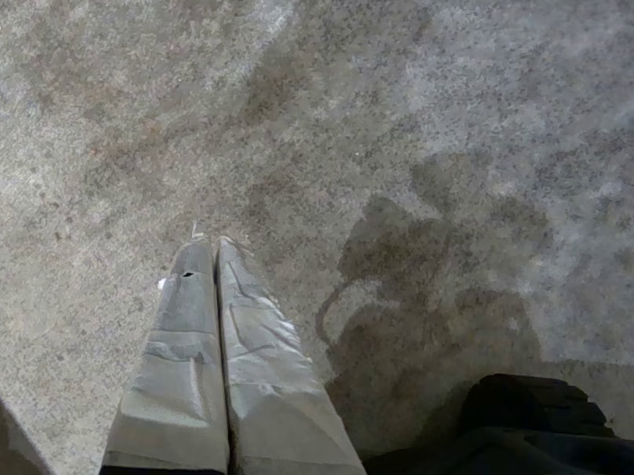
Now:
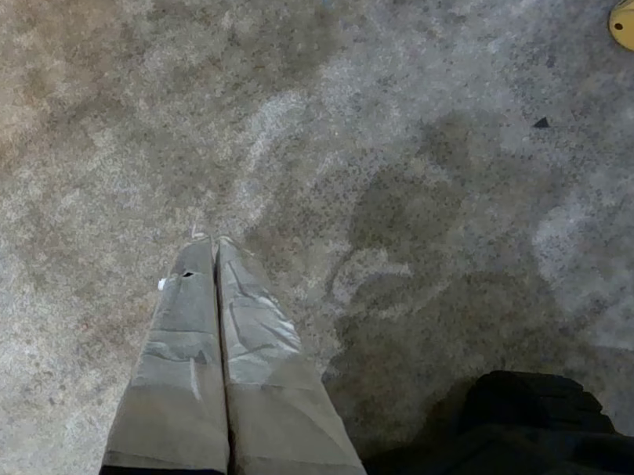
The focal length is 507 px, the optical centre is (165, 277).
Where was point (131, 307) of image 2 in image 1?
[143, 129]
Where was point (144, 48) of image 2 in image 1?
out of view
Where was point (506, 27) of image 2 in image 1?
out of view
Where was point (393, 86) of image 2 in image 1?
out of view
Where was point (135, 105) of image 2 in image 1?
out of view
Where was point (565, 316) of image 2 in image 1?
[600, 138]
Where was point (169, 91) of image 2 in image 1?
out of view
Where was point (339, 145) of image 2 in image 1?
out of view
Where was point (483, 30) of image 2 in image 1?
out of view
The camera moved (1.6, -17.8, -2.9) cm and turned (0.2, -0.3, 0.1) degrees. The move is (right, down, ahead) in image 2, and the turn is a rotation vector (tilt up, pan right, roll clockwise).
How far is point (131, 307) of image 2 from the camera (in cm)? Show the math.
Same point in image 1: (143, 129)
Lens distortion: small
Without the rotation = (143, 129) rotated by (-0.2, 0.3, -0.1) degrees = (145, 131)
Shift in y = 131 − 307 = -176 px
Pixels from centre = 131 − 277 = -146 px
Depth = (focal length × move down − pixels from centre × move ahead) ÷ shift = (507 × (-17.8) − (-146) × (-2.9)) ÷ (-176) = (-9024.6 − 423.4) ÷ (-176) = -9448 ÷ (-176) = 53.7 cm
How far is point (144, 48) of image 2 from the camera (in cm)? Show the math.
Same point in image 1: out of view, so can't triangulate
Depth ≈ 50.1 cm
